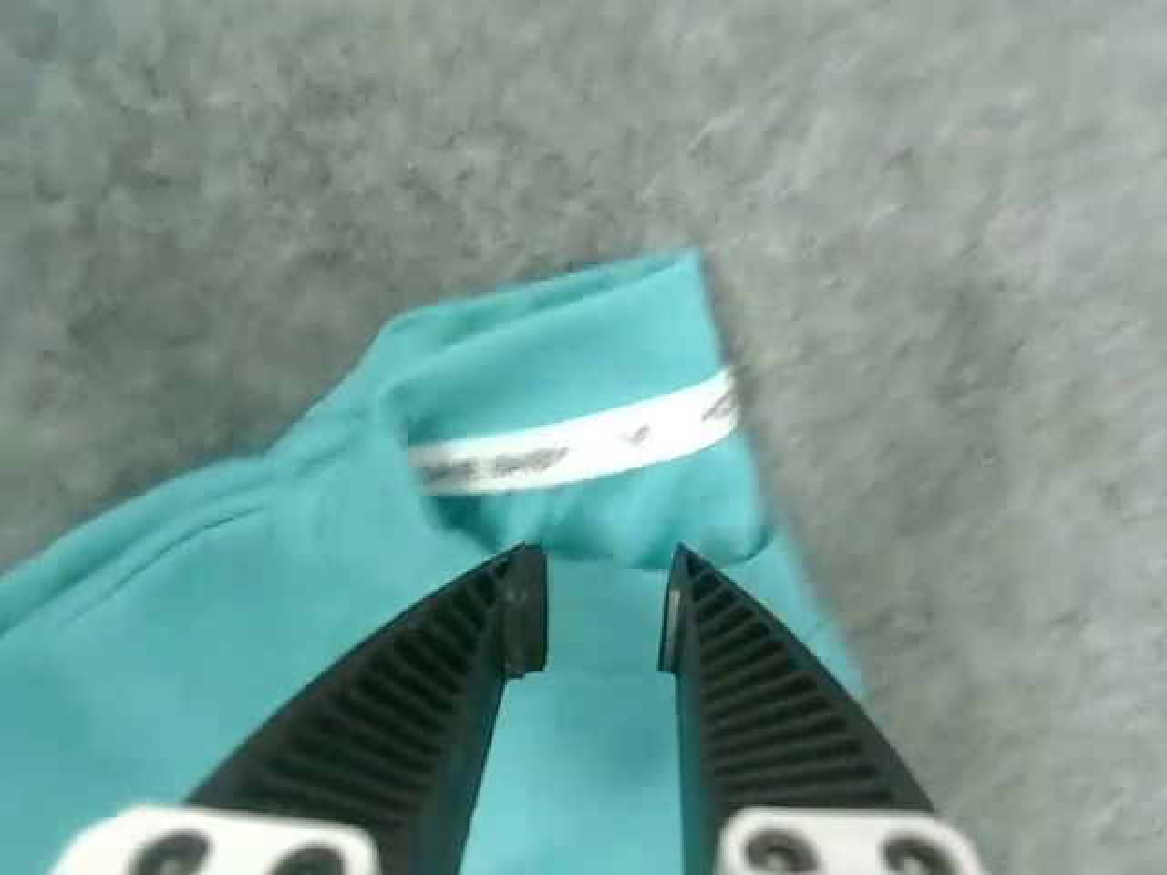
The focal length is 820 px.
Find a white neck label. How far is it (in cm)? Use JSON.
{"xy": [575, 440], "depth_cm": 13.5}
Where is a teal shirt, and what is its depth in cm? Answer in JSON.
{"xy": [276, 638], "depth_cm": 13.7}
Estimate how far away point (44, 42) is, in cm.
12.2
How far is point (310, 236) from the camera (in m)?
0.134
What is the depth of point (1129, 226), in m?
0.154
